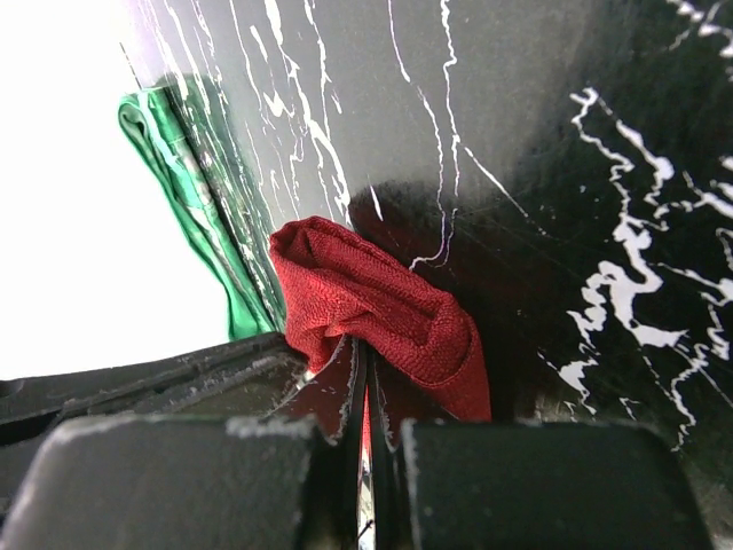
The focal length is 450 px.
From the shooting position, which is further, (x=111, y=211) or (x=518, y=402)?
(x=111, y=211)

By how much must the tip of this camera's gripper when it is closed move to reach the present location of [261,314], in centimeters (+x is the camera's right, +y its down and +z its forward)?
(-10.2, 1.3, 27.5)

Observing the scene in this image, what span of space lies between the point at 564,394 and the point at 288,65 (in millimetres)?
116

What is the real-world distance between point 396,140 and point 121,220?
0.577 metres

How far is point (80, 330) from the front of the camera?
62.5 centimetres

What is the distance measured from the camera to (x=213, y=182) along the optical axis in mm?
350

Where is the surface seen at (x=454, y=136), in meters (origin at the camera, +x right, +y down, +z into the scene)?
(0.016, -0.027, 0.085)

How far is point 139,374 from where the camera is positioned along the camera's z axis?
0.131 metres

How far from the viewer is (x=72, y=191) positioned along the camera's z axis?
53.0 centimetres

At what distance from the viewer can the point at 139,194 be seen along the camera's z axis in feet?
1.857

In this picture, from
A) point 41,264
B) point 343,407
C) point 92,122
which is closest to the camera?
point 343,407

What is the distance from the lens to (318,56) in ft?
0.377

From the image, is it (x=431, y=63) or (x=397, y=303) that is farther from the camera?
(x=397, y=303)

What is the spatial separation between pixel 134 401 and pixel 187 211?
27.8 cm

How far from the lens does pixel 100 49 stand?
474 mm

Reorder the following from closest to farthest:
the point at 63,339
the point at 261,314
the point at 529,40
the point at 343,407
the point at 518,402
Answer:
the point at 529,40 < the point at 343,407 < the point at 518,402 < the point at 261,314 < the point at 63,339

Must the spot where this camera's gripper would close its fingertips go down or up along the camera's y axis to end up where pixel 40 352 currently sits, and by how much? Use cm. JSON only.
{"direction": "down", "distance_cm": 7.9}

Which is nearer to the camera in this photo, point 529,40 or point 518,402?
point 529,40

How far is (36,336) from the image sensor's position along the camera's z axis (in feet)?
1.939

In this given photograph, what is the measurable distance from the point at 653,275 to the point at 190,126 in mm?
325

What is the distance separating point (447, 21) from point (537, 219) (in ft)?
0.118

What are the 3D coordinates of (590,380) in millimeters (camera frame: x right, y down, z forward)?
(41, 19, 84)

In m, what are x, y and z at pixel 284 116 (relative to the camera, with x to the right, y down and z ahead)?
(-0.030, -0.056, 0.154)

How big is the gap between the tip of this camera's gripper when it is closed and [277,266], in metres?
0.037

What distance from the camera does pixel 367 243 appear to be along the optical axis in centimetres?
13.5

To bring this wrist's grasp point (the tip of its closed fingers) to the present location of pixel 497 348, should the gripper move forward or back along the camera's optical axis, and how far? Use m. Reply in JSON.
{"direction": "back", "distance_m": 0.042}

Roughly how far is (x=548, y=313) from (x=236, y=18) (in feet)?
0.459
